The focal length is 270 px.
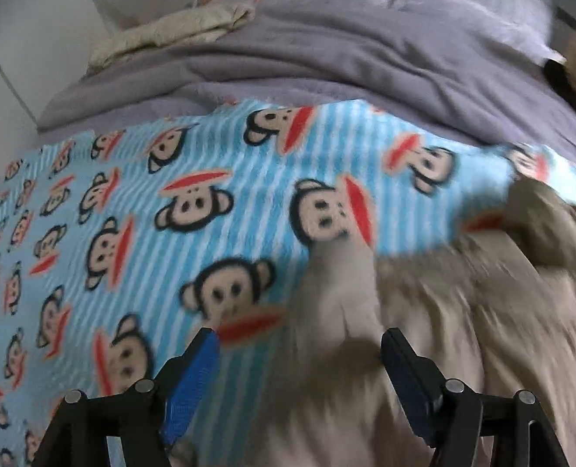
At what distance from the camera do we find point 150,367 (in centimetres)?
17.0

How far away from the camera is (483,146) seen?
0.245m

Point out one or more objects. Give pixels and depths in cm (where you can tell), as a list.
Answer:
- rumpled lilac cover [340,55]: 32.2 cm
- beige cloth [340,276]: 14.1 cm
- beige garment [450,355]: 10.4 cm
- blue blanket [192,207]: 23.5 cm
- cream cloth [174,29]

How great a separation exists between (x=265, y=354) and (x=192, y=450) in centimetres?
9.6

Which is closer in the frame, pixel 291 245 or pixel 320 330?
pixel 320 330

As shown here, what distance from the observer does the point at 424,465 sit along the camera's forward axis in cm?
7.4

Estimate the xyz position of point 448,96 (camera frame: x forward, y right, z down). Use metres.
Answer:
(0.263, 0.197, -0.178)

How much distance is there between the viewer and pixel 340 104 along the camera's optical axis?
0.256 metres

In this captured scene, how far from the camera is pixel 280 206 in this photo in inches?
8.91

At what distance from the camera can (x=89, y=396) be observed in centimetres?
15.7

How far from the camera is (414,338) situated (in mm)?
116

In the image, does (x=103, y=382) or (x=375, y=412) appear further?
(x=103, y=382)

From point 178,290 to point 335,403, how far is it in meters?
0.150

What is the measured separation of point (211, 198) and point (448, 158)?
0.231 meters

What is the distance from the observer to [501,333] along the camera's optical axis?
0.102 m

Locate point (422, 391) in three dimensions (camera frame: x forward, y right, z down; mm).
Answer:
(65, 41, 48)

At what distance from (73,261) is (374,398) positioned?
0.313 meters

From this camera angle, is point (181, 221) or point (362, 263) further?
point (181, 221)
